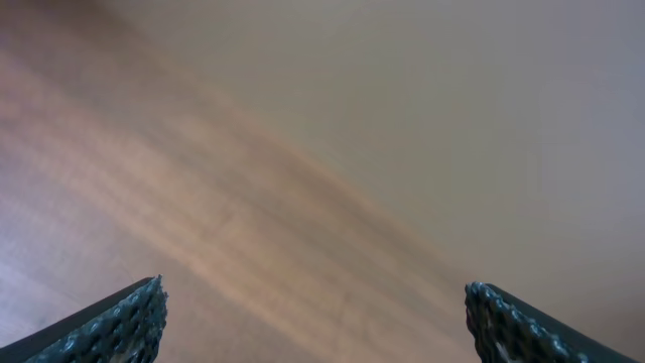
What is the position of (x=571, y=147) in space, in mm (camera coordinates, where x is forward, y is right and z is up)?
(552, 424, 60)

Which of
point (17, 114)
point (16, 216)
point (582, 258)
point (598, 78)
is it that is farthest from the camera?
point (582, 258)

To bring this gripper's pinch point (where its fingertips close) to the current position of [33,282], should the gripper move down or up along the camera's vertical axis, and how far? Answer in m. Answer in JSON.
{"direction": "down", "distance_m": 0.032}

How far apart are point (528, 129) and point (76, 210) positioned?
632 mm

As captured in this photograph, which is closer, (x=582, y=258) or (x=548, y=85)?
(x=548, y=85)

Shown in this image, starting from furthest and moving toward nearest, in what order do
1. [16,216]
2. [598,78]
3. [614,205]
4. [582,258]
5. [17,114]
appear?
[582,258]
[614,205]
[598,78]
[17,114]
[16,216]

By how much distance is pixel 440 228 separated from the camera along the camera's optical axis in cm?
65.0

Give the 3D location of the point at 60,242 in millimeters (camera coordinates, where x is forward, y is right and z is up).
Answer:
(240, -195, -44)

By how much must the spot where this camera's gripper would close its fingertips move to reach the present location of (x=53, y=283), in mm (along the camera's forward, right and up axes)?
(122, -180, -34)

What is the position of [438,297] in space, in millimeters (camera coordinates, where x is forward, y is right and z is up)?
(524, 186, -186)

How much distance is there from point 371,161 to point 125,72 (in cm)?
42.2

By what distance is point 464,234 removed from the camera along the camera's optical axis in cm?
64.7

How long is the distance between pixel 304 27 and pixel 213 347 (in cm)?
49.0

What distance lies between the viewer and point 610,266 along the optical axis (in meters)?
0.625

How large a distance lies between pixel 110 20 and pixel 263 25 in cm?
26.3

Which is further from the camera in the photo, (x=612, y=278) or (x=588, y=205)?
(x=612, y=278)

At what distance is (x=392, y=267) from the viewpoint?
0.510 m

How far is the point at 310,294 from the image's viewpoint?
357mm

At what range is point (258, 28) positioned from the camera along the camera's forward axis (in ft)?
1.831

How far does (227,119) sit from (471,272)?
1.863 feet

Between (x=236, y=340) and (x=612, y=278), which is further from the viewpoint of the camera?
(x=612, y=278)

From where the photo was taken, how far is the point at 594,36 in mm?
487

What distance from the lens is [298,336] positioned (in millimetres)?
306

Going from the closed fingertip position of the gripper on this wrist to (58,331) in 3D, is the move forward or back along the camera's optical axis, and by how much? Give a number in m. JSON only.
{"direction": "back", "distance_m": 0.034}

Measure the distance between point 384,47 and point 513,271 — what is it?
1.679 ft

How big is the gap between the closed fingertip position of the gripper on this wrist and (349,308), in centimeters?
30.6

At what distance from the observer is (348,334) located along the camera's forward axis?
34.6cm
